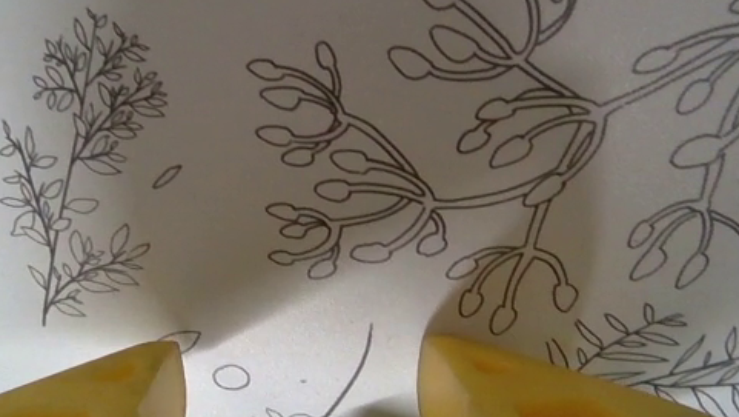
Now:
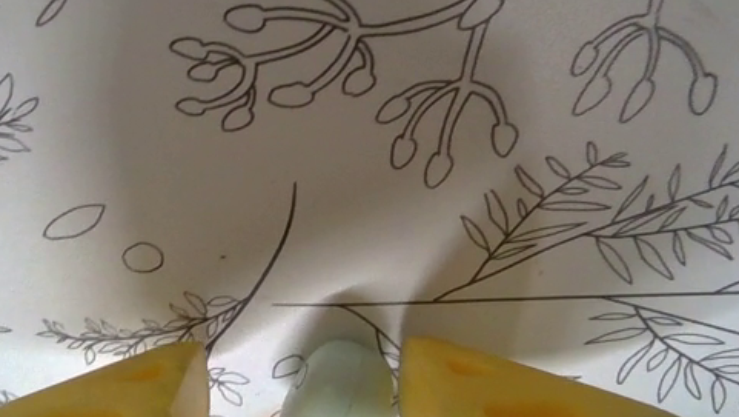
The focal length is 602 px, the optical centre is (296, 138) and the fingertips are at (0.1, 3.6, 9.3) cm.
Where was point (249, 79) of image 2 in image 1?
[334, 238]
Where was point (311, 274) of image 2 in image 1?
[382, 400]
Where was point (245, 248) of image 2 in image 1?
[323, 375]
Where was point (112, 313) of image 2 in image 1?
out of view
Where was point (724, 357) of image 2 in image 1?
out of view
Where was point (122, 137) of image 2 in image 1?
[219, 279]
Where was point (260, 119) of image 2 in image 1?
[342, 270]
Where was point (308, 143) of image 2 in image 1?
[384, 292]
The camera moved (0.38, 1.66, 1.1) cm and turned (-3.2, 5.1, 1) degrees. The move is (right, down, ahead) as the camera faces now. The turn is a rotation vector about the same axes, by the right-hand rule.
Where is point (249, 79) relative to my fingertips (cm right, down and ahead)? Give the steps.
Same point in image 1: (334, 238)
Lens distortion: small
With the camera's turn undone = (334, 238) rotated by (3.2, -5.1, -1) degrees = (282, 203)
Parallax in y = 203 − 79 = 124 px
Pixels from centre = 203 − 138 = 65 px
Depth = (focal length × move down − pixels from centre × move ahead) / parallax = (602 × 1.66 − 65 × 1.1) / 124 = (999.32 − 71.5) / 124 = 927.82 / 124 = 7.5 cm
Right of the camera = (x − centre x) × depth / focal length = (249 − 296) × 7.5 / 602 = -0.6 cm
Down from the camera = (y − centre y) × depth / focal length = (79 − 138) × 7.5 / 602 = -0.7 cm
Offset = (right, down, depth) − fingertips = (-0.6, -0.7, 7.5) − (0.1, 3.6, 9.3) = (-0.7, -4.3, -1.8) cm
Between the fingers? no
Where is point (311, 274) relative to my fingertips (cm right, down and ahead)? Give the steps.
Same point in image 1: (382, 400)
Lens distortion: small
With the camera's turn undone = (382, 400) rotated by (3.2, -5.1, -1) degrees = (331, 358)
Parallax in y = 358 − 274 = 84 px
Pixels from centre = 358 − 138 = 220 px
Depth = (focal length × move down − pixels from centre × move ahead) / parallax = (602 × 1.66 − 220 × 1.1) / 84 = (999.32 − 242) / 84 = 757.32 / 84 = 9.0 cm
Right of the camera = (x − centre x) × depth / focal length = (311 − 296) × 9.0 / 602 = 0.2 cm
Down from the camera = (y − centre y) × depth / focal length = (274 − 138) × 9.0 / 602 = 2.0 cm
Offset = (right, down, depth) − fingertips = (0.2, 2.0, 9.0) − (0.1, 3.6, 9.3) = (0.1, -1.6, -0.3) cm
Between the fingers? maybe
